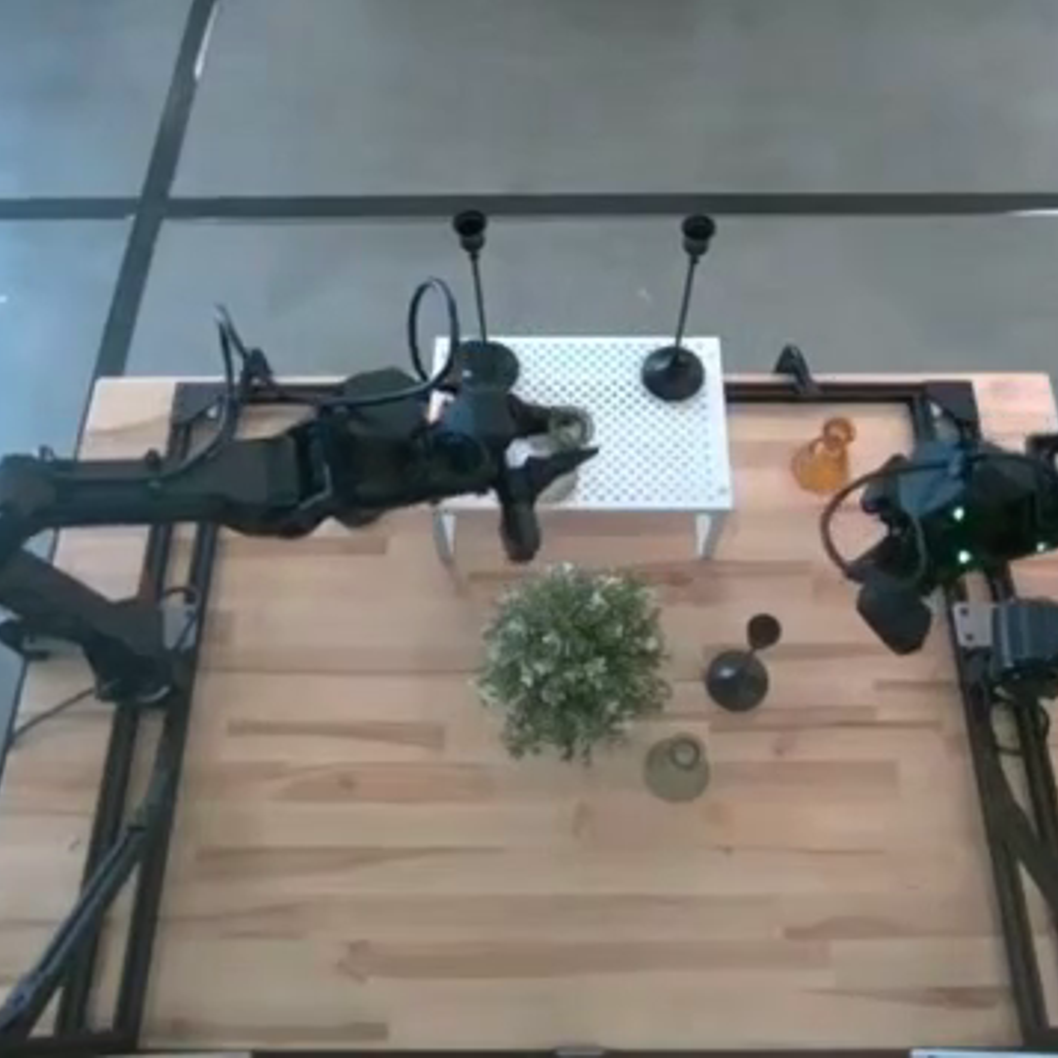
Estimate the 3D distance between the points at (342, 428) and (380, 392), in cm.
3.9
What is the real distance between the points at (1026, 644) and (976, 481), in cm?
33.4
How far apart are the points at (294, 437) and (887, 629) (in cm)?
48.5
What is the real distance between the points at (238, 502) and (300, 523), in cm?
4.8
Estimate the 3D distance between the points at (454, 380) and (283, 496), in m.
0.154
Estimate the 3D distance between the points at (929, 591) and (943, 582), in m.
0.014
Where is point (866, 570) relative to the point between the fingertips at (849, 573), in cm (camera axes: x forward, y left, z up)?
-3.8, -0.4, 0.5
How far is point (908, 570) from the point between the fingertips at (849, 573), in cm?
8.8
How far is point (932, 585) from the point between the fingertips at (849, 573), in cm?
9.2
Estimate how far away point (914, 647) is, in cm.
73.9
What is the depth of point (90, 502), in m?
0.667
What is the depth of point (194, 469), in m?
0.701
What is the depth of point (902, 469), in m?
0.756
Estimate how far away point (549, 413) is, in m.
0.784
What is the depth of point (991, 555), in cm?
71.8
